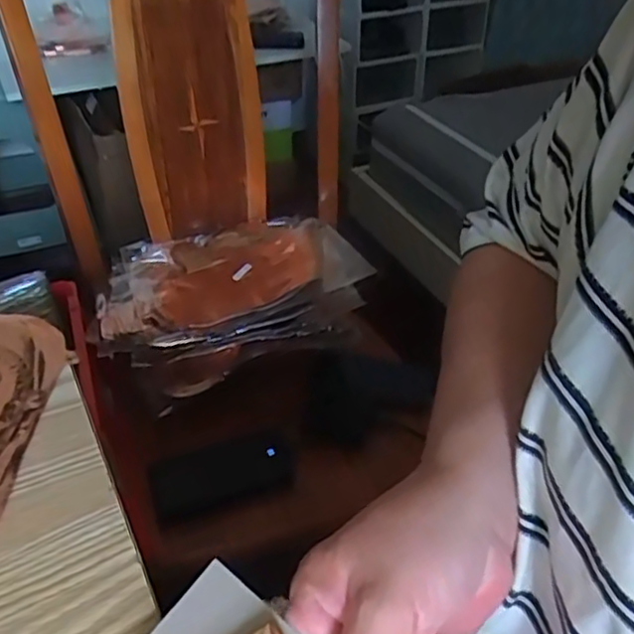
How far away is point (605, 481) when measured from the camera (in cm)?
23.1

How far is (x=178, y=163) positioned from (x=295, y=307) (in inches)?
11.85

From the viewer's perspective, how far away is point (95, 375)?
76.4 centimetres

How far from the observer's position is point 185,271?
3.039 ft

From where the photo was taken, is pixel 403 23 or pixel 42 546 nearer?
pixel 42 546

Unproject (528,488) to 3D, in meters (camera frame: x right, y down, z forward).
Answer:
(0.088, 0.072, 0.275)

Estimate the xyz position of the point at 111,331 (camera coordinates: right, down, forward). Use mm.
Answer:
(-252, 18, 806)

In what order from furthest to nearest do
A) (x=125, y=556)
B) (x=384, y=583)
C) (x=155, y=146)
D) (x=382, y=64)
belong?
(x=382, y=64) → (x=155, y=146) → (x=125, y=556) → (x=384, y=583)

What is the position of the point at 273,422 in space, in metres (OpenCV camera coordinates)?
(-0.056, 0.137, 0.851)

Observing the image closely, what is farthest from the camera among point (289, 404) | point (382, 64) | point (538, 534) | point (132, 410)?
point (382, 64)

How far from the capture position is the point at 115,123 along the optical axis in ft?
6.336

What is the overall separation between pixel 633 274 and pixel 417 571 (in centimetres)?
13.5

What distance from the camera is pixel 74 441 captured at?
0.380m

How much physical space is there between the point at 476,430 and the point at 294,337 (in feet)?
1.812

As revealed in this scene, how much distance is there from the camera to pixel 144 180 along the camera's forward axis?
0.958m

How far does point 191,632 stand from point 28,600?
0.088 m

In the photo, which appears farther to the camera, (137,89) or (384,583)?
(137,89)

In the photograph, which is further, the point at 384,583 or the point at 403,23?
the point at 403,23

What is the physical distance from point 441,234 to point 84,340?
1.308m

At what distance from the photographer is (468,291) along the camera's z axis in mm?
374

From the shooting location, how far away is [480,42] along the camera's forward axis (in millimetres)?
2622

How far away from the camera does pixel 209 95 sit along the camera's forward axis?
3.144 ft

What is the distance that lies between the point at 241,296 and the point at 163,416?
0.602ft
